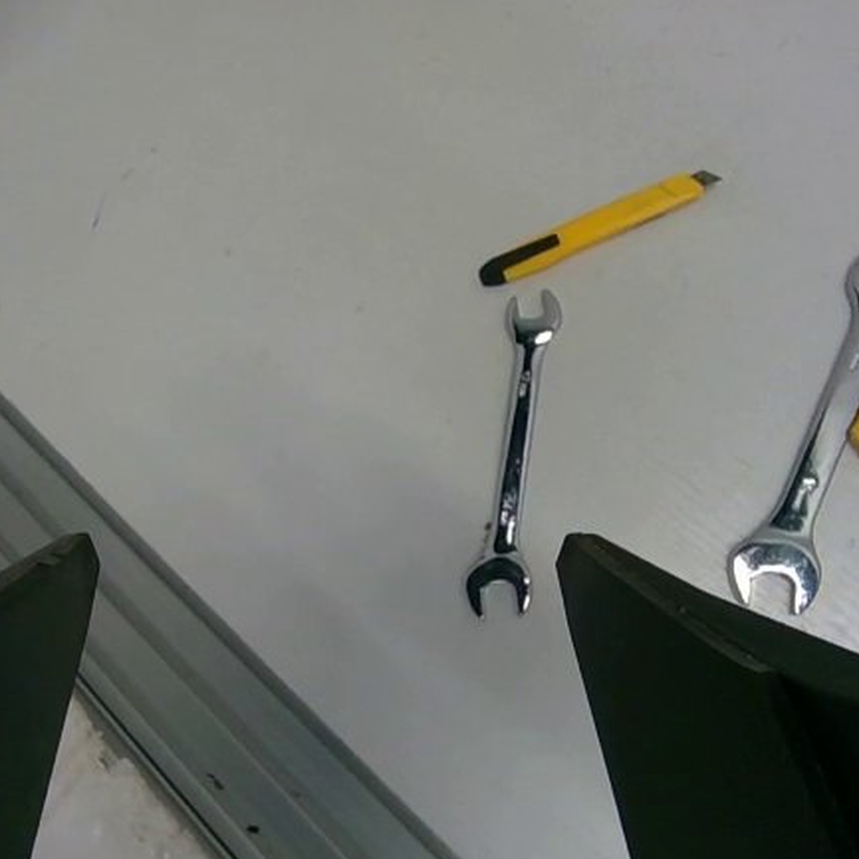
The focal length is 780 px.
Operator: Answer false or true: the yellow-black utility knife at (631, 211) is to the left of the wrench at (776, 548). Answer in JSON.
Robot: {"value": "true"}
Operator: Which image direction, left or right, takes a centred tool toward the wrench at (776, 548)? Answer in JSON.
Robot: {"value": "right"}
